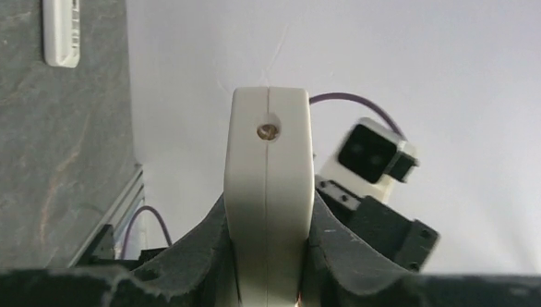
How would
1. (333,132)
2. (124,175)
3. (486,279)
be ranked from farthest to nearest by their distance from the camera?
(333,132) > (124,175) > (486,279)

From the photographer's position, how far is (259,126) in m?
0.098

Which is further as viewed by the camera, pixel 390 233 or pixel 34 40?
pixel 34 40

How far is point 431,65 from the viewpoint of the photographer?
0.744 m

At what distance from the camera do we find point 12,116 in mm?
348

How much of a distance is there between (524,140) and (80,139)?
81.8cm

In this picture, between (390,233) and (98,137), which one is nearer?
(390,233)

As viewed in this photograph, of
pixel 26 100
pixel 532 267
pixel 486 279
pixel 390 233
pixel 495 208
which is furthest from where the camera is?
pixel 532 267

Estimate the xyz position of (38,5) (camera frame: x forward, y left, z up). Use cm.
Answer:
(38.2, 22.5, 14.4)

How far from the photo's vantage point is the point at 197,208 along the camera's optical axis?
82.7cm

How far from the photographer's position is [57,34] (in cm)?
39.2

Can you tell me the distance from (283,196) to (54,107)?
0.412m

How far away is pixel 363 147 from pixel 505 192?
67.6 cm

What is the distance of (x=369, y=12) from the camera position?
2.316 feet

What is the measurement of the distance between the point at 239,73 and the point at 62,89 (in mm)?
350

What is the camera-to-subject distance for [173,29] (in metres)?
0.699

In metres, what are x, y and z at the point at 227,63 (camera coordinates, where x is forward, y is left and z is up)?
(0.726, 0.078, 0.165)

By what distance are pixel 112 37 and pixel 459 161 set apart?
0.691 m

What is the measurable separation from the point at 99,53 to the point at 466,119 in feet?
2.210

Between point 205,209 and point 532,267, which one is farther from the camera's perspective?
point 532,267

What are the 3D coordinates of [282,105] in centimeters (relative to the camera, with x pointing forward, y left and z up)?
(10.1, -0.3, 1.2)

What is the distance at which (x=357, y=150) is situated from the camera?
1.092ft

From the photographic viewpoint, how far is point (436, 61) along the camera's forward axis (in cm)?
74.1
